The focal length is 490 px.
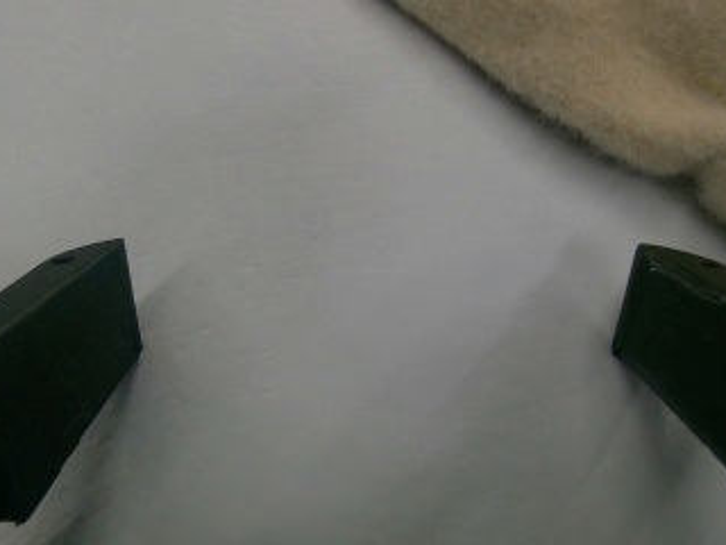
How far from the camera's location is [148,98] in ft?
0.392

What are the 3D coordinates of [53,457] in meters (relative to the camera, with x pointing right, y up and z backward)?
(-0.041, -0.025, -0.063)

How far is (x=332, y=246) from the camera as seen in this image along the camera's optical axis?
0.106 meters

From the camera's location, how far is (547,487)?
89 mm

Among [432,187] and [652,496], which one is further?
[432,187]

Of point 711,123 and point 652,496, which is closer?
point 652,496

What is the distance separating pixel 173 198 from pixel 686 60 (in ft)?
0.404

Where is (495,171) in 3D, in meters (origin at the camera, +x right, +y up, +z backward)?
(0.031, 0.024, -0.117)

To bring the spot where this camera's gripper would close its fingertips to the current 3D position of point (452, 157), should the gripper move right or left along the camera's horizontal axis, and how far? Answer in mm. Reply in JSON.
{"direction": "right", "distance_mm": 20}

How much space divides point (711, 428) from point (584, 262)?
1.76 inches

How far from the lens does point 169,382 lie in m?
0.093

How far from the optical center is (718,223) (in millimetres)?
115

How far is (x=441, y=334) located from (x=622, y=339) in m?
0.034

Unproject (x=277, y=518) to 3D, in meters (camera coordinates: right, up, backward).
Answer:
(-0.015, -0.043, -0.085)

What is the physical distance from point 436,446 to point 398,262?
0.038m

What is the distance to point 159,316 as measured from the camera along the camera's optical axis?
0.098 metres

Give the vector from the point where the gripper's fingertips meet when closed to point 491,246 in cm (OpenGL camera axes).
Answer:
(2.7, 0.1, -0.1)

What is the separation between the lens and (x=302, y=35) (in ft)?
0.429

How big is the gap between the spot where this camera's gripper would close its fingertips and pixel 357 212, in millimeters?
9

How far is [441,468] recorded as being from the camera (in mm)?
90

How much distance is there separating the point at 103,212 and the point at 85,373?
4.9 cm

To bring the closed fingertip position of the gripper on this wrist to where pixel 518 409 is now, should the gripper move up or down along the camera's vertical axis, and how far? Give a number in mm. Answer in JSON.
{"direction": "down", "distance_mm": 31}

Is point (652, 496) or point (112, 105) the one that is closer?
point (652, 496)

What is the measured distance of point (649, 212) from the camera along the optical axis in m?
0.115

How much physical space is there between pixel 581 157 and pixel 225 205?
8.5 cm
